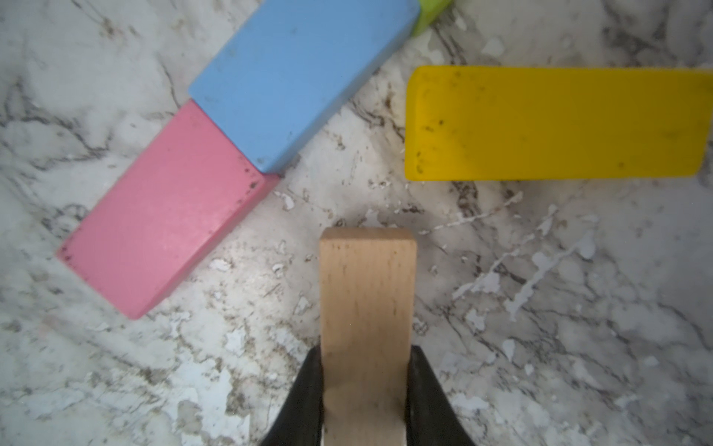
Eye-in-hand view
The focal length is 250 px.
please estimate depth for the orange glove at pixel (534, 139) orange glove not visible
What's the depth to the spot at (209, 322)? ~3.7 inches
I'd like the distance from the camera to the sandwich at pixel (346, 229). no sandwich in view
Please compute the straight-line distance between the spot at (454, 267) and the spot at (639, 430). ~4.8 inches
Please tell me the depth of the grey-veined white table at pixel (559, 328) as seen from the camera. ~4.1 inches
